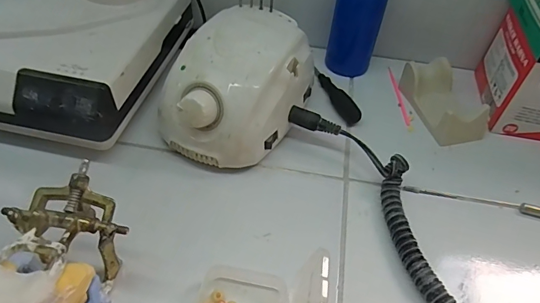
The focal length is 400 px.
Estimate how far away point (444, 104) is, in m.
0.384
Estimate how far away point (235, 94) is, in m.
0.308
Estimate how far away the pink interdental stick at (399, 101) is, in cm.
43.0
